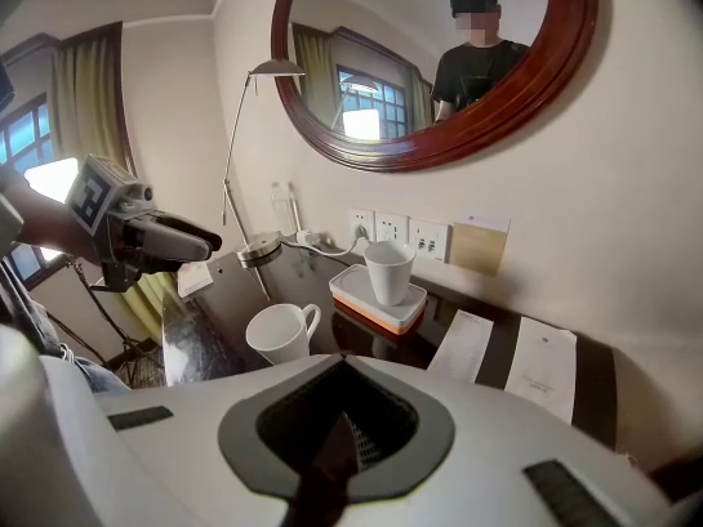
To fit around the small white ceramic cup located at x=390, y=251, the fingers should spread 6.3 centimeters.
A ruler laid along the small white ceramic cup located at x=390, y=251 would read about 11.1 centimeters.
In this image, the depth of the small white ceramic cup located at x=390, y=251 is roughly 34.0 centimeters.
